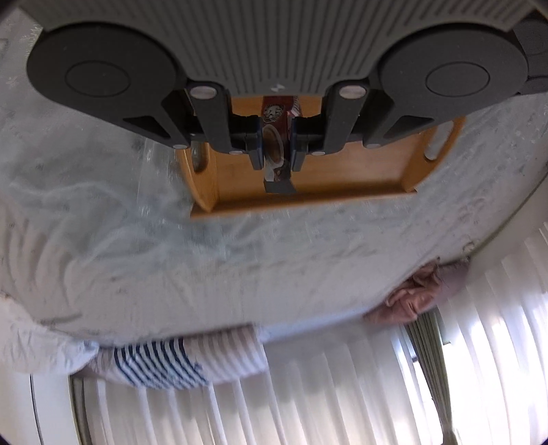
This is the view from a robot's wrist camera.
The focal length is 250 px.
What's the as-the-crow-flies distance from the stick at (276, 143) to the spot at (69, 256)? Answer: Best guess: 45.7 cm.
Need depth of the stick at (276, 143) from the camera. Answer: Approximately 12.7 cm.
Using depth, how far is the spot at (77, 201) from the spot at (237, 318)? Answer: approx 72.5 cm
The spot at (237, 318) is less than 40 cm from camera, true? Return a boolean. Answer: False
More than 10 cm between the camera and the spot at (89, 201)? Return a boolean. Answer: True
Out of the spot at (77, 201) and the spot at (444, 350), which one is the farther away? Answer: The spot at (444, 350).
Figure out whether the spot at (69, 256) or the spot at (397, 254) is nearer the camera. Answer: That's the spot at (69, 256).
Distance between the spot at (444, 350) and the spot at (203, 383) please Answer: Roughly 148.5 cm.
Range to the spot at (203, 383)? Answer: Around 108.9 cm.
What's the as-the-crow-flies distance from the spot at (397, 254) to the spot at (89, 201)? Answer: They're about 78.3 cm apart.
